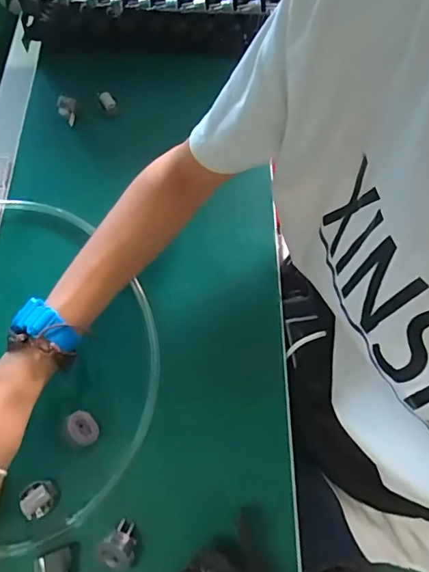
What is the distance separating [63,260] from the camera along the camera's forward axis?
1.578 ft

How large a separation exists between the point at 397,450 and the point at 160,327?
0.703 ft

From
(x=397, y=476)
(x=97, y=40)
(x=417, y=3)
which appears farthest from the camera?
(x=97, y=40)

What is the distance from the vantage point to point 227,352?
1.532ft

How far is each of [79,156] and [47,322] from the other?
0.278 meters

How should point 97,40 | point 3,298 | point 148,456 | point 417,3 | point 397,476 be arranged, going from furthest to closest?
point 97,40 > point 3,298 > point 148,456 > point 397,476 > point 417,3

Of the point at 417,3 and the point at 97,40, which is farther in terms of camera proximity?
the point at 97,40

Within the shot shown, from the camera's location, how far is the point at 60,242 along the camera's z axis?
0.483 m

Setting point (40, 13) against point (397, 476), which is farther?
point (40, 13)

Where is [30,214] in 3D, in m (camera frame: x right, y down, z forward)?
(-0.200, -0.078, 0.490)

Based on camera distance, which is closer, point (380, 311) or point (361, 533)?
point (380, 311)

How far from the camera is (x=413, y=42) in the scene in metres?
0.222

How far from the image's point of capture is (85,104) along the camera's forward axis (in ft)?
1.780

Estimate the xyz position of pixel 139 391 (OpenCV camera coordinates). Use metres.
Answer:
(-0.069, 0.093, 0.441)

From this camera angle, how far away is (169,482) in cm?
42.6

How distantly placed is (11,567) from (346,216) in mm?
365

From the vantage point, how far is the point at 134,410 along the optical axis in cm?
43.7

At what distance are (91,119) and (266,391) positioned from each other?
373mm

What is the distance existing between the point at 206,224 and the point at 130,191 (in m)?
0.084

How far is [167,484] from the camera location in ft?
1.397

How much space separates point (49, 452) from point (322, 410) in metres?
0.251

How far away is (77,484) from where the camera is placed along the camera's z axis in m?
0.415

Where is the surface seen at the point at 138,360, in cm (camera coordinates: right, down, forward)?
(-7.1, 6.6, 44.4)
